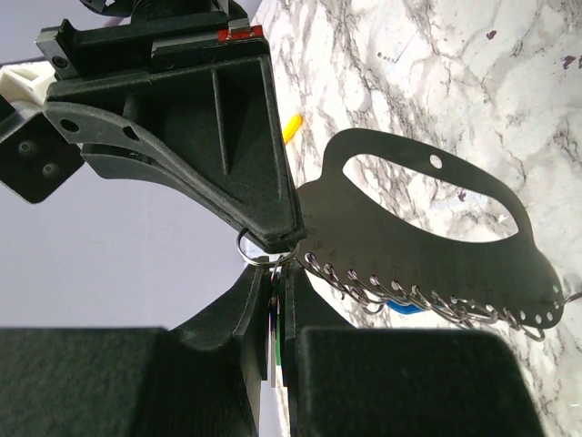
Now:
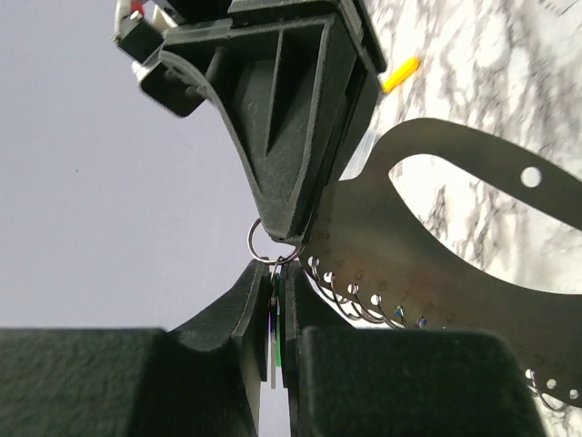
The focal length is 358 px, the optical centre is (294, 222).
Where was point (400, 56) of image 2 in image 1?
[285, 116]
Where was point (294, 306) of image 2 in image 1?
on the gripper
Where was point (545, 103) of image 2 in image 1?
[408, 126]
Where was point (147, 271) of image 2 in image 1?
hidden
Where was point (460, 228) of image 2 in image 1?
hidden
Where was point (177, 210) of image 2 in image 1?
[102, 311]
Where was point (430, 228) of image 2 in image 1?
hidden
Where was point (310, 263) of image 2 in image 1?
moved
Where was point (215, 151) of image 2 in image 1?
[130, 240]
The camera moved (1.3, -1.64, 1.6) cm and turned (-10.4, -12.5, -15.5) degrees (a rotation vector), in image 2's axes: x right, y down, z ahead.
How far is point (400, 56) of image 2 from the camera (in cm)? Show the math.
In image 1: (285, 116)
Lens distortion: small
With the camera's turn undone = (285, 116) rotated by (10.4, 12.5, 15.5) degrees = (407, 50)
Parallax in x = 407 - 400 = 7 px, too small to triangulate
Estimated depth ~ 60.9 cm
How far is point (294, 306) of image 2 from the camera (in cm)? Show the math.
In image 1: it moves with the camera, so can't triangulate
Estimated depth ~ 9.4 cm
